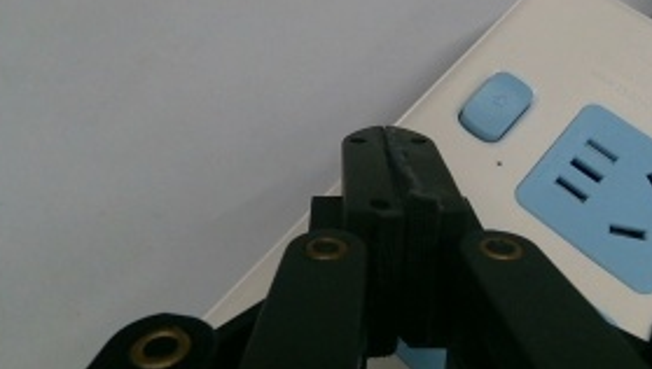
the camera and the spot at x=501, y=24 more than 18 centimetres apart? nope
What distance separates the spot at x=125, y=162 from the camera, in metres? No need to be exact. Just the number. 0.16
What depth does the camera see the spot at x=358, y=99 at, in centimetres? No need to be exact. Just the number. 16
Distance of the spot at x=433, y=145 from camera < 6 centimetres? nope
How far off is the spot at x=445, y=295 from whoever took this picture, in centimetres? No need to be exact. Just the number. 8
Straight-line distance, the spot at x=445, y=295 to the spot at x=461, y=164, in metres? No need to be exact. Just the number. 0.04
